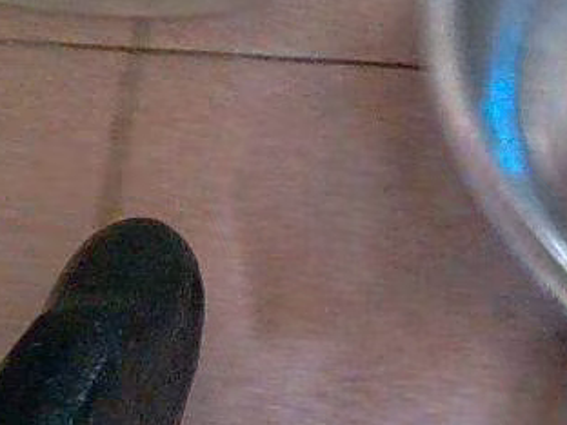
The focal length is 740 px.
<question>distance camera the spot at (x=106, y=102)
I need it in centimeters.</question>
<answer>15.1 cm.</answer>
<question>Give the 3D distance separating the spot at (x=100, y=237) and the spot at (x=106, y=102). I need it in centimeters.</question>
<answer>6.0 cm.</answer>
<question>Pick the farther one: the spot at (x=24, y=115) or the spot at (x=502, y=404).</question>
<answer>The spot at (x=24, y=115).</answer>
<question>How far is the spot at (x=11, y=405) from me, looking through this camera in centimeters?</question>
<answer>6.5 cm.</answer>
